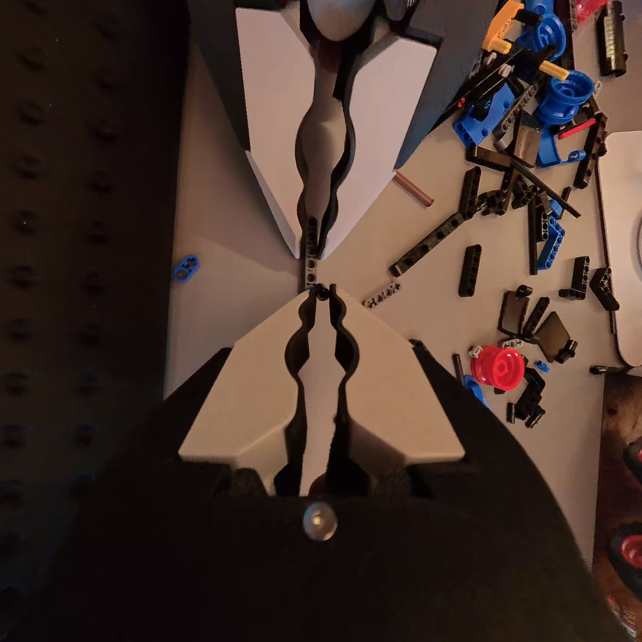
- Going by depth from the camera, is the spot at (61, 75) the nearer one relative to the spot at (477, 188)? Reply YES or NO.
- YES
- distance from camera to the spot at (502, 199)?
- 0.22 meters
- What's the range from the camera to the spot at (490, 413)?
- 0.07 meters
